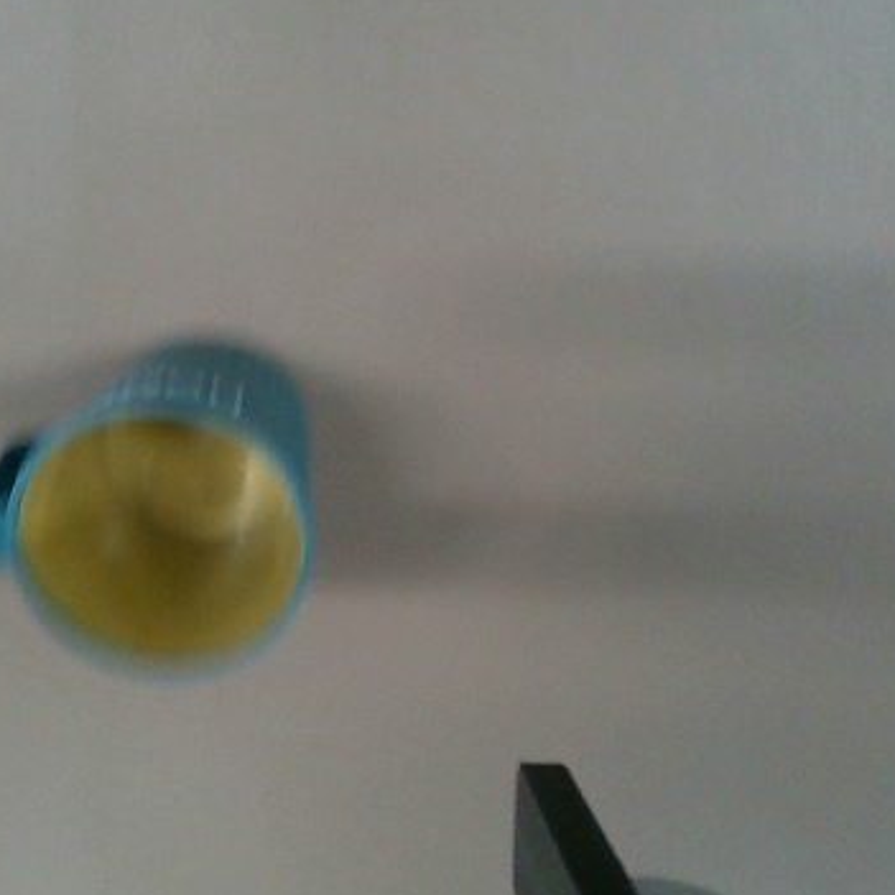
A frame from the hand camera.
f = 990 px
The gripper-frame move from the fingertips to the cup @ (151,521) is four centimetres left, zero centimetres up and twenty centimetres forward.
